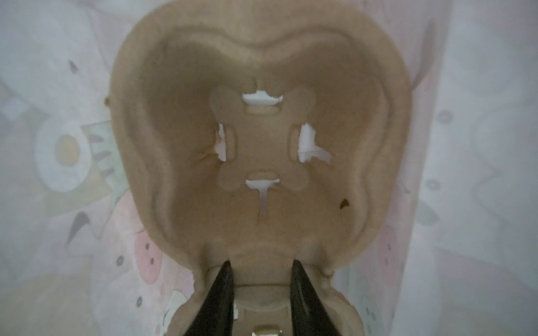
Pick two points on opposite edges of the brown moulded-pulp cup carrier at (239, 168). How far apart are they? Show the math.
Actual size ≈ 10.6 cm
Edge pixels: (123, 168), (399, 168)
Size in pixels = 399 − 123 = 276 px
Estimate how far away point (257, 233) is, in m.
0.09
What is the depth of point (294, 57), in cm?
6.8
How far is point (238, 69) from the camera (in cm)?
7.3
